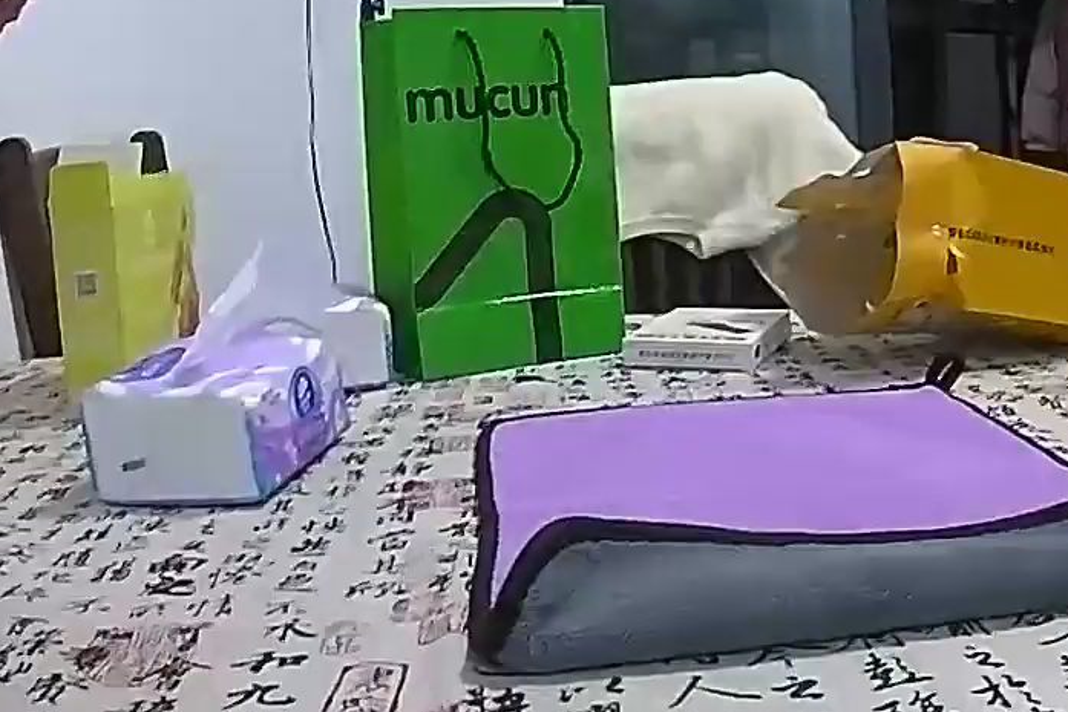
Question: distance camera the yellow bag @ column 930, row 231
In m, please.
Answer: I'd say 0.704 m.

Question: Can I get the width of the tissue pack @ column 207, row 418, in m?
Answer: Around 0.092 m across.

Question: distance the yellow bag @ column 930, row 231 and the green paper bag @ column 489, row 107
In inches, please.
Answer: Roughly 12.8 in in a straight line.

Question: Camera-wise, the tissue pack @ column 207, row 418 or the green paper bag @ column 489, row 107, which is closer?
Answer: The tissue pack is the nearer one.

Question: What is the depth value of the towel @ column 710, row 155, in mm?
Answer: 1696 mm.

